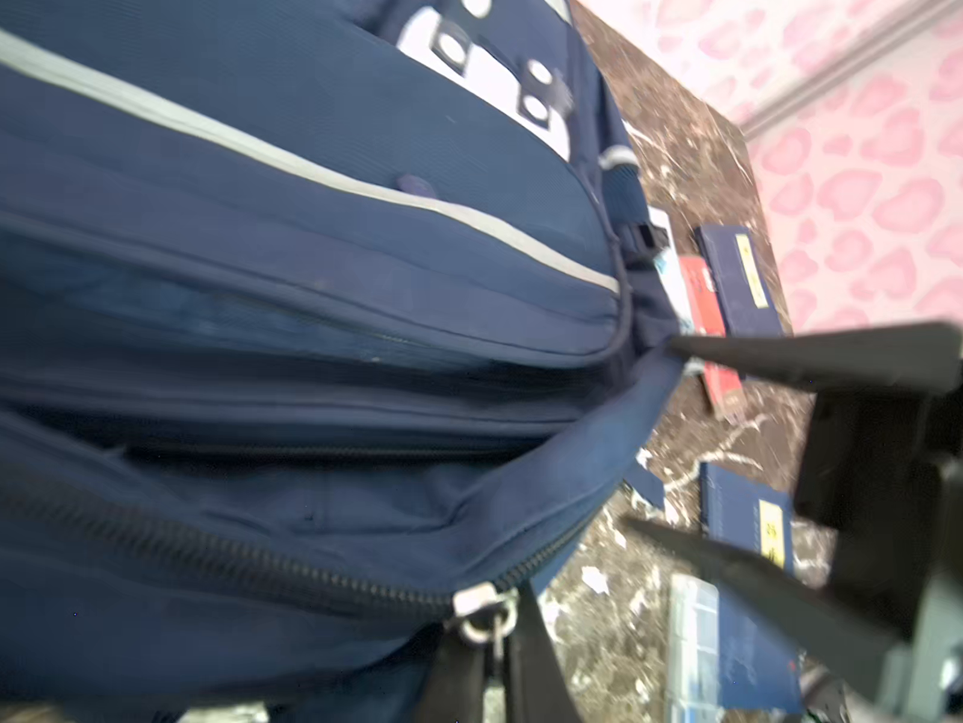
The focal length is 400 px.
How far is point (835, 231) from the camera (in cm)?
64.1
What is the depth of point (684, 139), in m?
0.550
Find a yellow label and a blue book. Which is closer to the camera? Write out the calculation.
Yellow label: at (742, 237), depth: about 55.3 cm
Blue book: at (746, 510), depth: about 40.4 cm
Depths: 40.4 < 55.3
Answer: blue book
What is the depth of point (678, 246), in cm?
47.3
